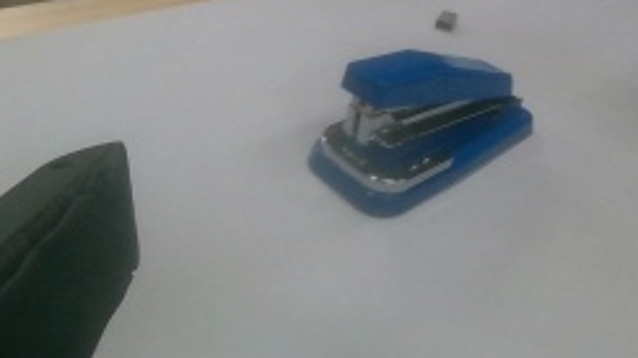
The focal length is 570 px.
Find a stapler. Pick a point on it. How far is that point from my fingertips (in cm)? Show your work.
Where the fingertips would meet: at (388, 164), depth ≈ 11.4 cm
Stapler: at (437, 118), depth ≈ 27.8 cm
Forward = object depth - fingertip depth = 27.8 - 11.4 = 16.4 cm
Right of the fingertips ≈ 3.8 cm
Down from the fingertips ≈ -1.2 cm
Distance = √(forward² + right² + down²) = √(16.4² + 3.8² + (-1.2)²) = 16.9 cm
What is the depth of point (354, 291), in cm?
21.5
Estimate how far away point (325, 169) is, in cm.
26.6
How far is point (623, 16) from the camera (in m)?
0.53
